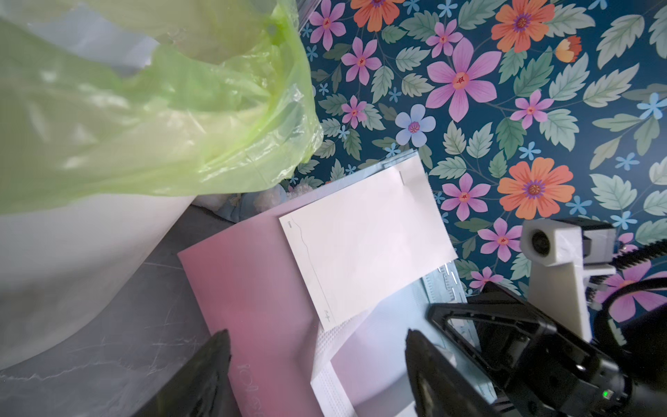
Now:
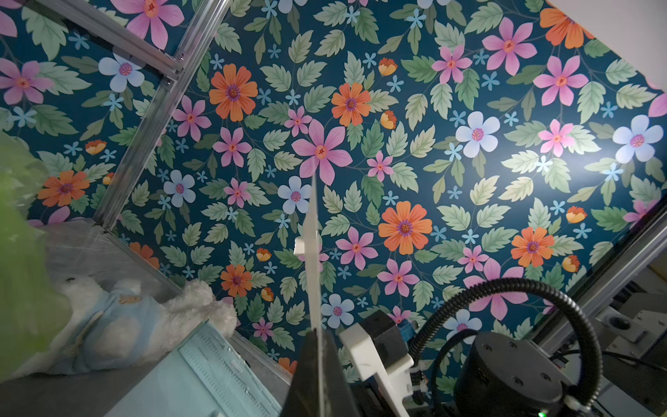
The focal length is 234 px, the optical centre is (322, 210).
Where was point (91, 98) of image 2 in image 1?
out of view
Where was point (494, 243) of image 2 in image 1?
[657, 234]
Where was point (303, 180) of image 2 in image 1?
[427, 111]
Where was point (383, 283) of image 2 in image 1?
[481, 239]
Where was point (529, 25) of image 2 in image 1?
out of view
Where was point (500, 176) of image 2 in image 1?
out of view
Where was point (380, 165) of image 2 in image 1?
[528, 108]
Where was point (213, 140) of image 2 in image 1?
[344, 53]
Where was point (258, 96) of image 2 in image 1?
[403, 4]
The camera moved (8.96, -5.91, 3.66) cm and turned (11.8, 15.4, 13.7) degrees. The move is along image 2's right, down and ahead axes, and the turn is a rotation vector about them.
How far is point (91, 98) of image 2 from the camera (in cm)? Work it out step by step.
In image 1: out of view, so can't triangulate
Depth: about 43.7 cm
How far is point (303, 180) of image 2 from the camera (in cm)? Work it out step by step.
In image 1: (427, 111)
Lens distortion: small, but non-square pixels can throw off triangulation
Depth: about 57.0 cm
